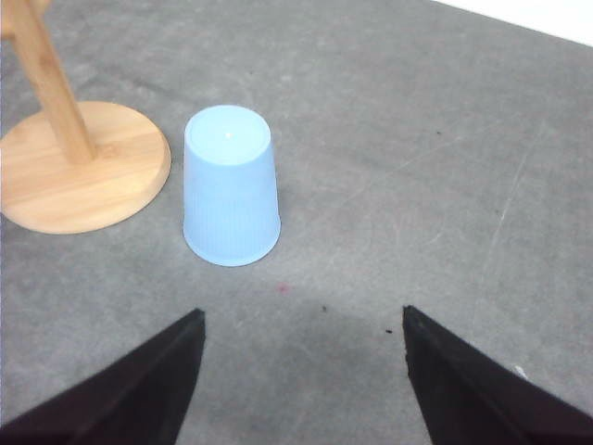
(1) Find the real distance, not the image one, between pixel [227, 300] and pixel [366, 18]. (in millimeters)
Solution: 457
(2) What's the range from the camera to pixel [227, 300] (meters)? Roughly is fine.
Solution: 0.33
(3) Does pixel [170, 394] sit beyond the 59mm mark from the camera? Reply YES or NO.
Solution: YES.
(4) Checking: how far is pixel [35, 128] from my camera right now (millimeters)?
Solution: 381
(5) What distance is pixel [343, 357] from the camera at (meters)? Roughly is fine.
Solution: 0.31
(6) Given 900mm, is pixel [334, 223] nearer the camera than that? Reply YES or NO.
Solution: YES.
